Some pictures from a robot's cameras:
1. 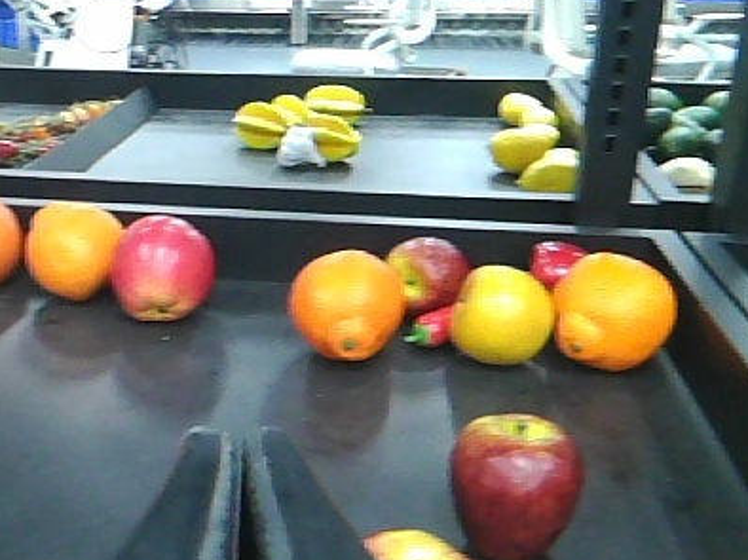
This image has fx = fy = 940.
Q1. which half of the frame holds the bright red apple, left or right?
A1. left

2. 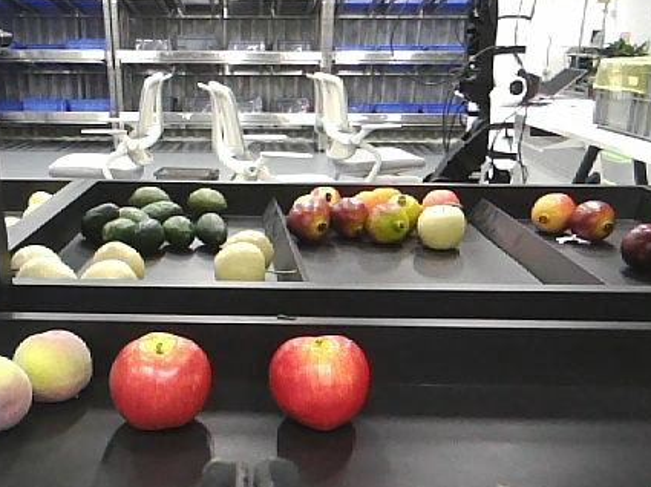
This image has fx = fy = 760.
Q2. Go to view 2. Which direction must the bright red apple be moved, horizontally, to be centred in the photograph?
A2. left

